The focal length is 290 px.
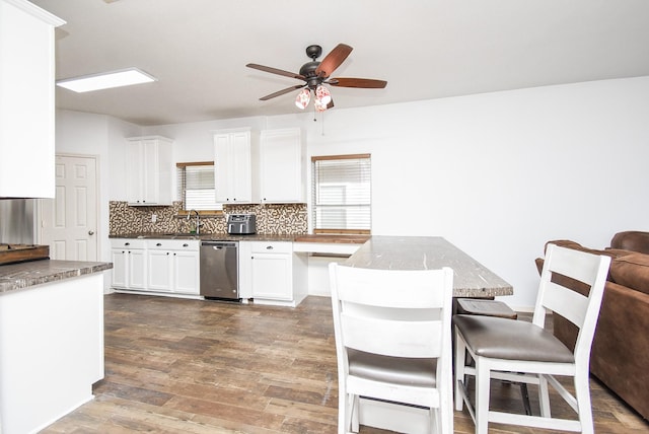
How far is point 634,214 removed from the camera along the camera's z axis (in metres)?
3.27

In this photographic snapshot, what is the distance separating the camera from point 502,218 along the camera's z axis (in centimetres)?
364

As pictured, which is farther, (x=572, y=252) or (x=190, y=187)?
(x=190, y=187)

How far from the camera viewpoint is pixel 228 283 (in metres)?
3.91

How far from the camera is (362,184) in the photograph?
4168 mm

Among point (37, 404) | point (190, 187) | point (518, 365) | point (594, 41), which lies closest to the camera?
point (518, 365)

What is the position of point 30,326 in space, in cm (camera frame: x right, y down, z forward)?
(-164, 61, 159)

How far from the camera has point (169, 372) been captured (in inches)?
88.0

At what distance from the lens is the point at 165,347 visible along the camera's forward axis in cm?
266

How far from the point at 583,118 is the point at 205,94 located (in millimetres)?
4612

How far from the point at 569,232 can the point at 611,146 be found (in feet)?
3.58

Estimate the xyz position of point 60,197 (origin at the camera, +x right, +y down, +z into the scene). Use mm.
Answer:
(-3736, -280, 4035)

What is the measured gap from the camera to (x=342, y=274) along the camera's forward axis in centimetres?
104

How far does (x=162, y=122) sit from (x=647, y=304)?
19.3ft

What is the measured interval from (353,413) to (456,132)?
351 cm

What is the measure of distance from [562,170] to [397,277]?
3.71 meters

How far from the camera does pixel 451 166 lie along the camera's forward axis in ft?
12.5

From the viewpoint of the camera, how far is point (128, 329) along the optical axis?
307 cm

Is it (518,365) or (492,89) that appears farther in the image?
(492,89)

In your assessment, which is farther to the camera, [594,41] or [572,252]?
[594,41]

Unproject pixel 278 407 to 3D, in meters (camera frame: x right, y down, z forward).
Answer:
(-0.30, 1.22, 1.83)

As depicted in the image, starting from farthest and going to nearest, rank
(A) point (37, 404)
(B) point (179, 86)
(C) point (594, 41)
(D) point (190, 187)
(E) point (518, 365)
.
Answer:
1. (D) point (190, 187)
2. (B) point (179, 86)
3. (C) point (594, 41)
4. (A) point (37, 404)
5. (E) point (518, 365)

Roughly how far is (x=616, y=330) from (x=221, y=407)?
8.44 ft
